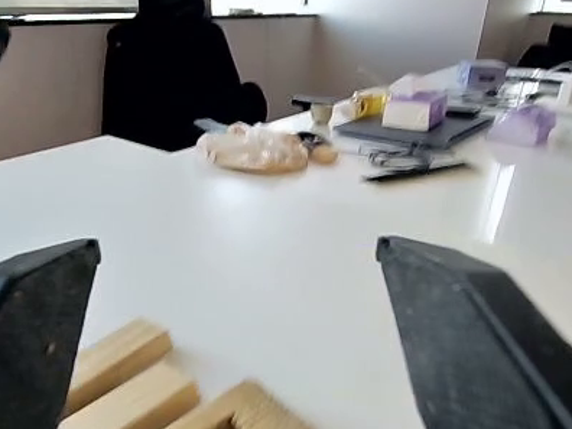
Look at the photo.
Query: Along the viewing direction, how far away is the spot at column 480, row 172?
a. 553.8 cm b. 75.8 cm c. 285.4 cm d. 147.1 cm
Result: b
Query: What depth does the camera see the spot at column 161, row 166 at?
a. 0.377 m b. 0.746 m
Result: b
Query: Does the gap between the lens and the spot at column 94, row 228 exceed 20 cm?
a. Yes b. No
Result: a
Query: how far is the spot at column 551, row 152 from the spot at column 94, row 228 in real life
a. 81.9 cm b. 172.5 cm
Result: a
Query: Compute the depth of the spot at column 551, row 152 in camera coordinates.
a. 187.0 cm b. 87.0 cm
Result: b
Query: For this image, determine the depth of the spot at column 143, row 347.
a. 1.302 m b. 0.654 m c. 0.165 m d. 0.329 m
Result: d
